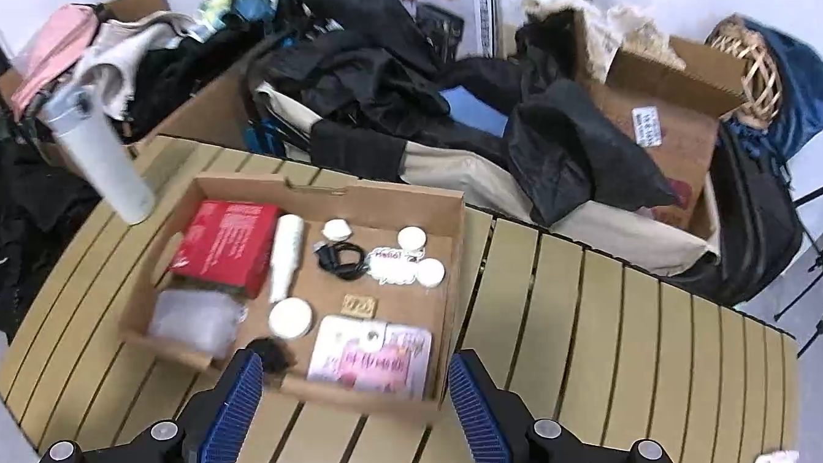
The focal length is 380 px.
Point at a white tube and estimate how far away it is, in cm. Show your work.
Location: (286, 258)
Edges: (279, 301), (292, 214)
Apparent size = √((292 - 279)² + (301 - 214)²) = 88 px
Actual size ≈ 9.7 cm
Depth = focal length · actual size / apparent size = 380 · 9.7 / 88 = 41.9 cm
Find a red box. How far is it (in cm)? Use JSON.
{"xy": [227, 241], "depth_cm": 39.4}
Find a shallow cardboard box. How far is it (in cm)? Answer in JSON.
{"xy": [374, 208], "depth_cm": 39.9}
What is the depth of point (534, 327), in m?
0.349
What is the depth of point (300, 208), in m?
0.424
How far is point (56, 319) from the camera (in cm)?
41.2
